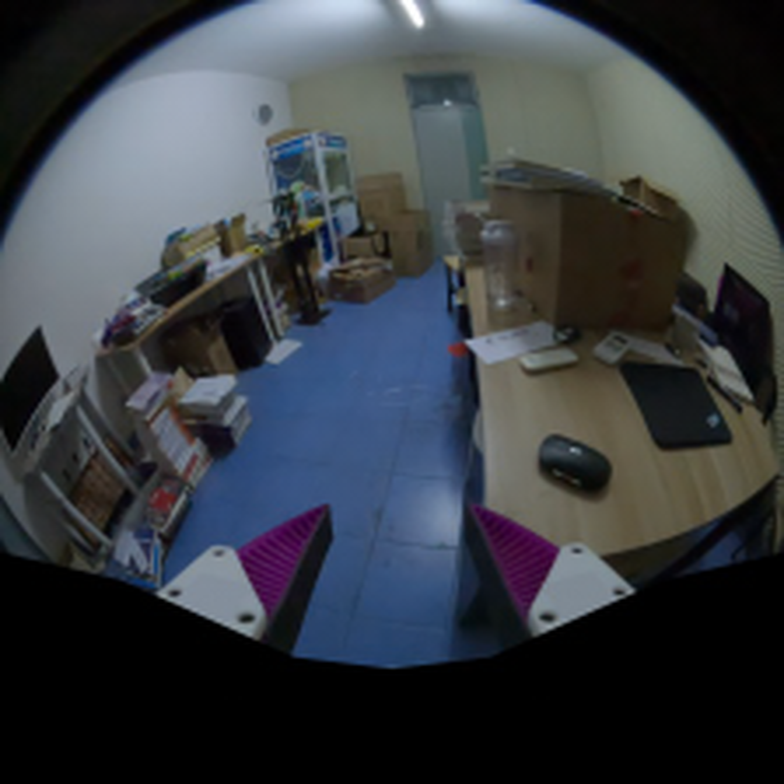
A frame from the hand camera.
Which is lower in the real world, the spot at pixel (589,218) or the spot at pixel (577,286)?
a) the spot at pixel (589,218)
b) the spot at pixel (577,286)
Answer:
b)
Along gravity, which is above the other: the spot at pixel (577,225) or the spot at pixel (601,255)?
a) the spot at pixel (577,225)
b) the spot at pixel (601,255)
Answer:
a)
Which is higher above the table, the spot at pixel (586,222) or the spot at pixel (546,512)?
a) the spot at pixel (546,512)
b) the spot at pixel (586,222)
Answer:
b)
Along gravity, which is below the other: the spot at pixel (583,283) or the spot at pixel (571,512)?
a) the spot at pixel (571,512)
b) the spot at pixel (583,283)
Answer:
a)
